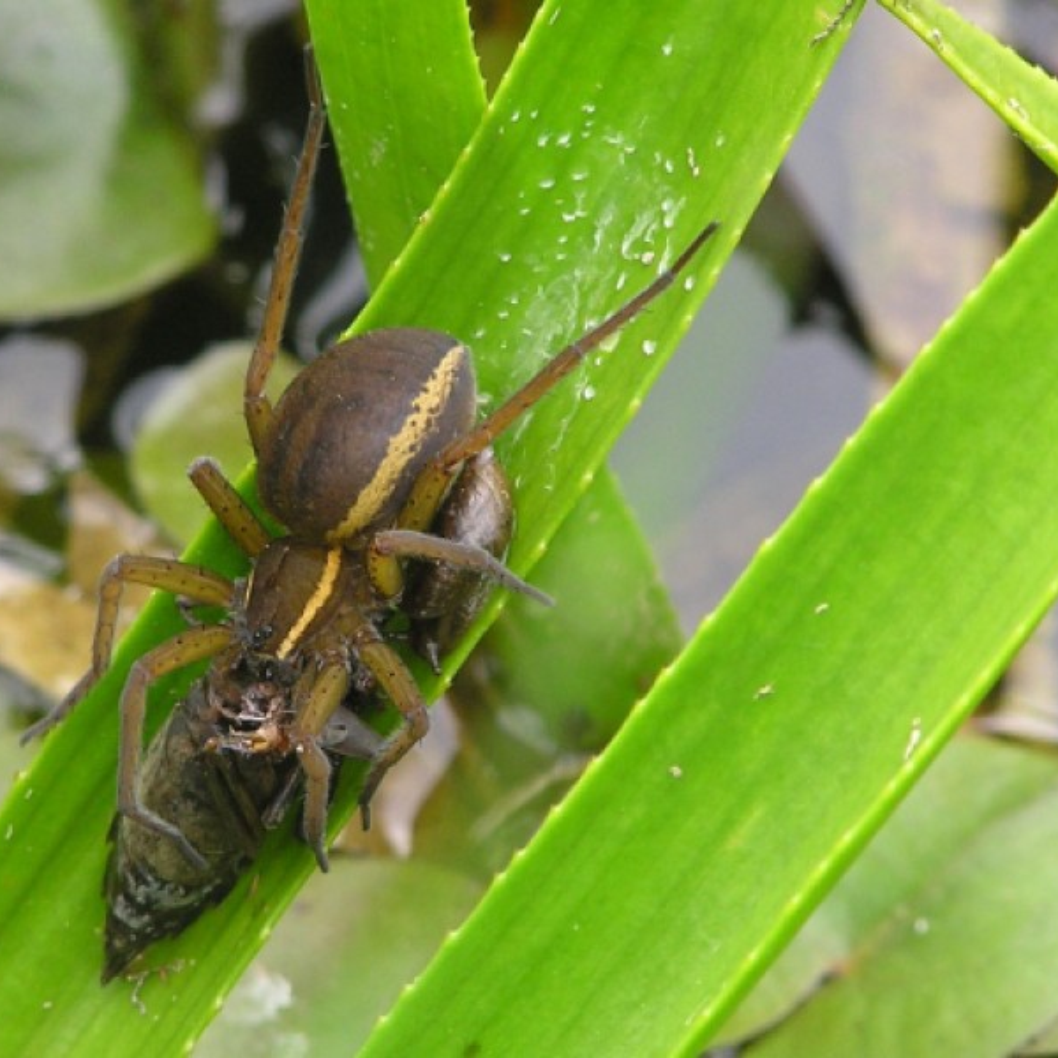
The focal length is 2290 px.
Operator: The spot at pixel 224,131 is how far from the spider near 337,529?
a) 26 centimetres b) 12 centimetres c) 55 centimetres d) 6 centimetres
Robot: d) 6 centimetres
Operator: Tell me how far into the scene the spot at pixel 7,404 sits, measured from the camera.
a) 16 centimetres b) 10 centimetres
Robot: a) 16 centimetres
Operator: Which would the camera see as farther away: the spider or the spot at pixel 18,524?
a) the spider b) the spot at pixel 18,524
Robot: b) the spot at pixel 18,524
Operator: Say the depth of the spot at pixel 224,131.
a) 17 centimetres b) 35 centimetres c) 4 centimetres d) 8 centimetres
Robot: a) 17 centimetres
